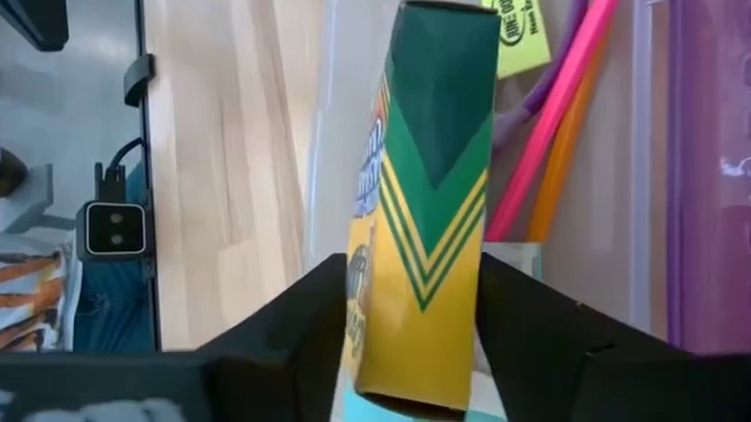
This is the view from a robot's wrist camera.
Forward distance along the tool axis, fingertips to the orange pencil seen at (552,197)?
Roughly 46 mm.
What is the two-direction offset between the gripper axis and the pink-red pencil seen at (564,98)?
It's 61 mm right and 39 mm up in the gripper's frame.
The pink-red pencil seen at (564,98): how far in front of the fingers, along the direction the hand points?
The pink-red pencil seen at (564,98): 55 mm.
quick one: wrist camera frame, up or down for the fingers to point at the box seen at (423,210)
Go up.
